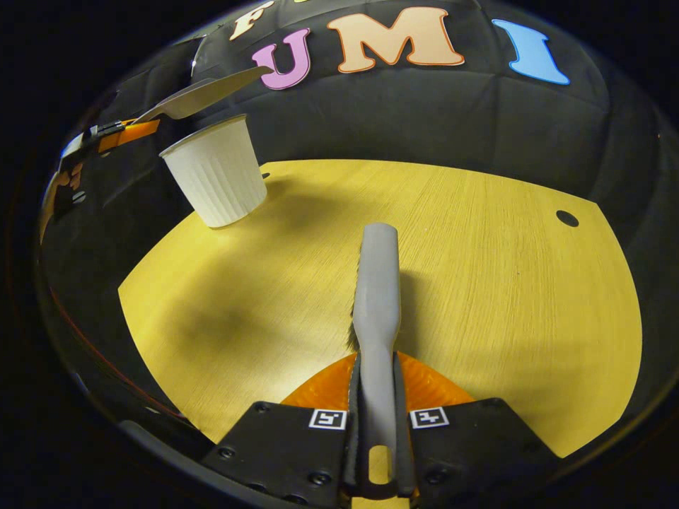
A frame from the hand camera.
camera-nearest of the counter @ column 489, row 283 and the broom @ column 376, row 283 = broom
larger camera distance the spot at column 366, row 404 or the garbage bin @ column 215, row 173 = garbage bin @ column 215, row 173
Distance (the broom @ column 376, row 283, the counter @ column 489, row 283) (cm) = 15
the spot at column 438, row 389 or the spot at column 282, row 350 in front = spot at column 438, row 389
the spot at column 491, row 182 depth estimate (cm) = 36
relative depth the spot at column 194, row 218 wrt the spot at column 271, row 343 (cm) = 28
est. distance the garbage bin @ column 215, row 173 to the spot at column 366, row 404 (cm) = 40
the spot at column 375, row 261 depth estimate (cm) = 15
